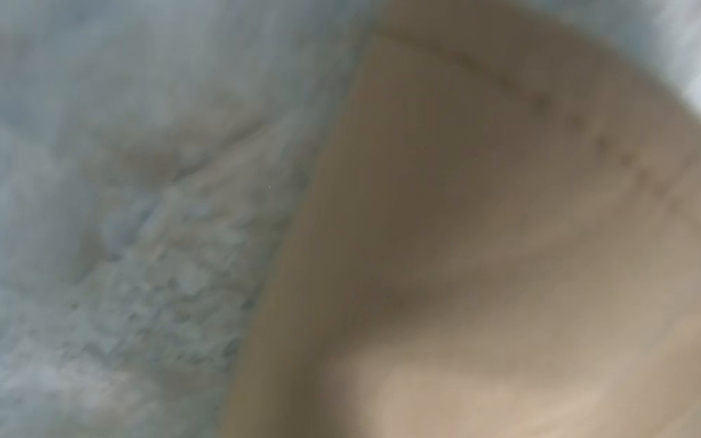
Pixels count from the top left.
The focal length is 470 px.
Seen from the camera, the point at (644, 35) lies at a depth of 7.8 centimetres.
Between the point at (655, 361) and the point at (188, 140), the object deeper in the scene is the point at (655, 361).
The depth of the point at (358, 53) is 6.2 centimetres.
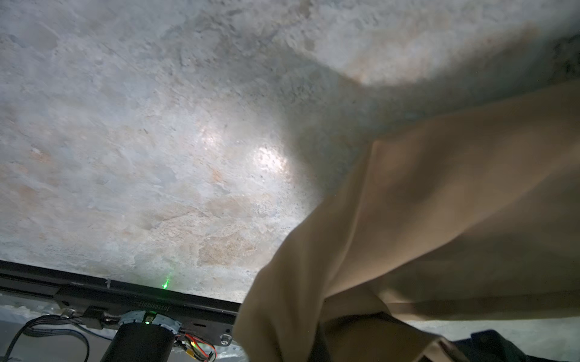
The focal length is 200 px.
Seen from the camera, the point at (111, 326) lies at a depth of 22.9 centimetres.
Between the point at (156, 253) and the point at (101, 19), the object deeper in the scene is the point at (156, 253).
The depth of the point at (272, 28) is 9.5 centimetres.
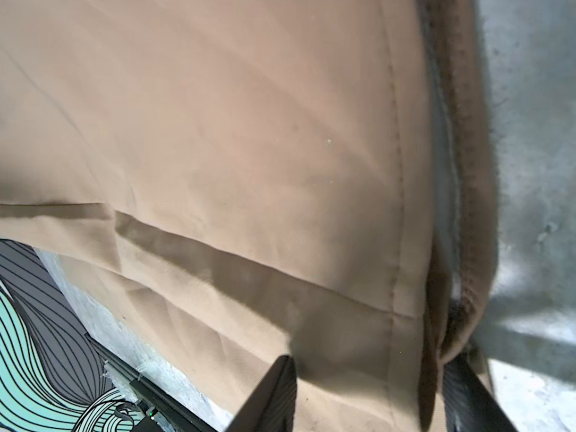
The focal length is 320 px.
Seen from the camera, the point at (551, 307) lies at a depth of 6.6 centimetres.
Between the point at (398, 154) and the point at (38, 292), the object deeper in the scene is the point at (38, 292).
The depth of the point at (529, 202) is 5.9 centimetres.
